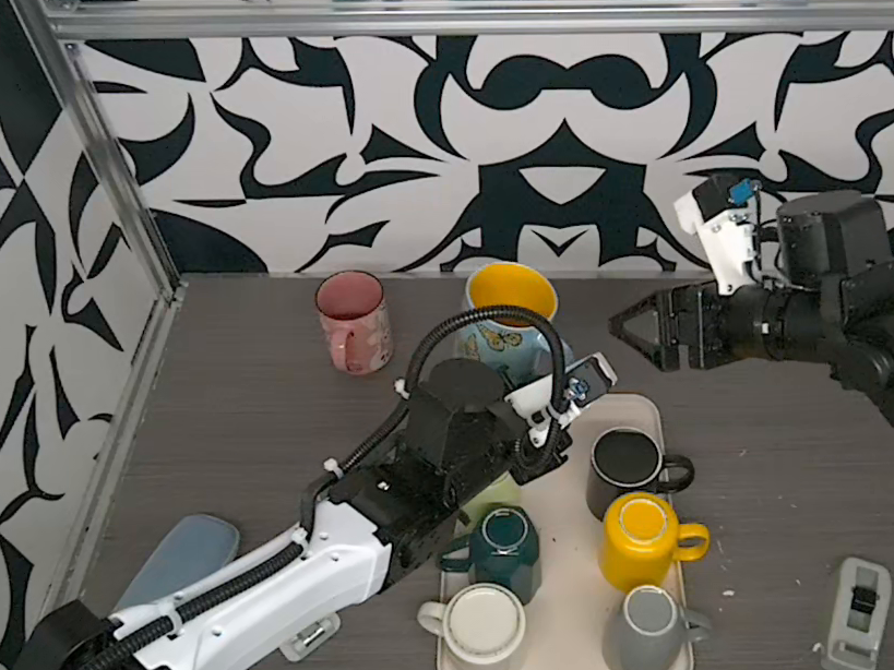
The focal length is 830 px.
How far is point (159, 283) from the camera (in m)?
1.252
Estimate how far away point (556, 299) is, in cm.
76.7
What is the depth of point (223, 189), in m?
1.160
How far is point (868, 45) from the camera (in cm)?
100.7
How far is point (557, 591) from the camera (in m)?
0.924
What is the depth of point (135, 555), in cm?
93.2
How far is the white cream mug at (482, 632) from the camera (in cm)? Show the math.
Real size ≈ 8.9 cm
Endpoints: (444, 658), (521, 606)
Size in pixels = sqrt((521 - 444)^2 + (658 - 606)^2) = 93 px
Distance = focal length * real size / size in pixels = 830 * 8.9 / 93 = 79.4 cm
